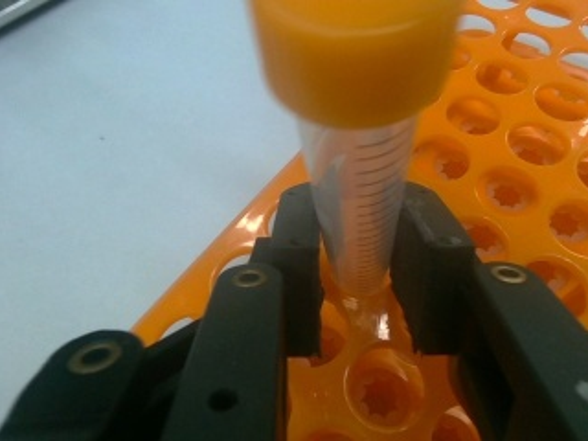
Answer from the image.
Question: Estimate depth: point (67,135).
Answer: 222 millimeters.

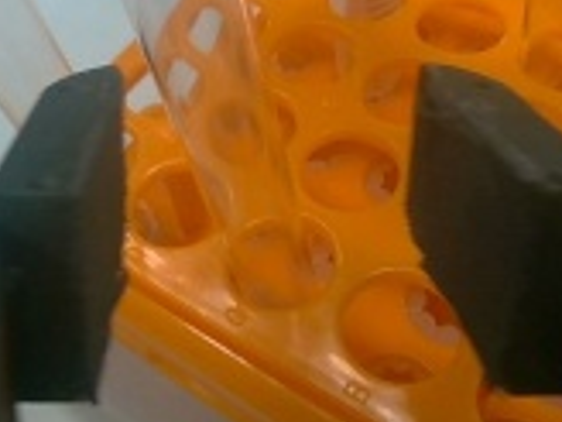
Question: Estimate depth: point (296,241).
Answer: 128 millimeters.

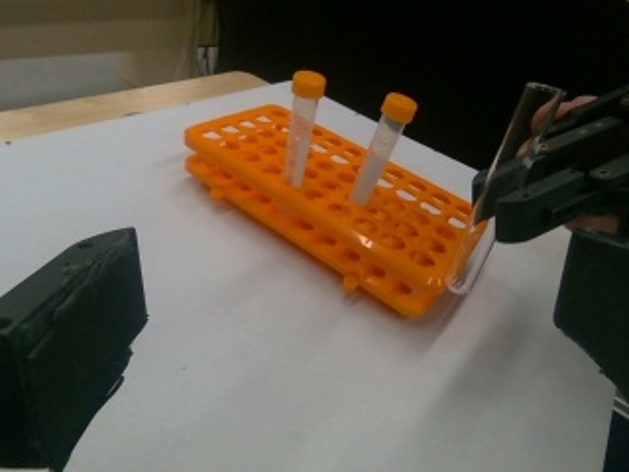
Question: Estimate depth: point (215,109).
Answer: 512 millimeters.

